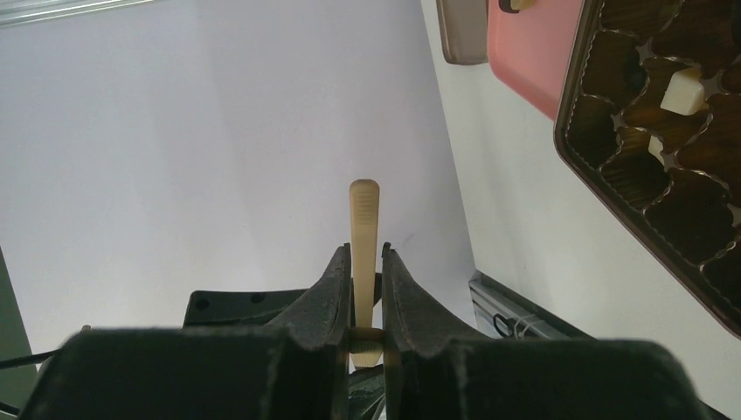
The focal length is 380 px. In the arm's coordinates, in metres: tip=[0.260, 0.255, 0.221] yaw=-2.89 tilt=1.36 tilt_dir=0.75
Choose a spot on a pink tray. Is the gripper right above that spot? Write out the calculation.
Pink tray: pixel (531, 34)
Spot straight below the gripper: right of the picture
Offset right in the picture ≈ -0.192 m
Offset up in the picture ≈ -0.192 m
Picture right, in the arm's axes = (cos(yaw), sin(yaw)) = (cos(-2.89), sin(-2.89)) = (-0.969, -0.249)
Picture up, in the arm's axes = (-sin(yaw), cos(yaw)) = (0.249, -0.969)
Move = offset right * picture right + offset up * picture up = -0.192 * (-0.969, -0.249) + (-0.192) * (0.249, -0.969) = (0.138, 0.234) m
New position = tip + move = (0.260, 0.255) + (0.138, 0.234) = (0.398, 0.489) m
Length of the move = sqrt(0.138^2 + 0.234^2) = 0.272 m
Lined up (within 0.02 m)? 0.272 >= 0.02, so no
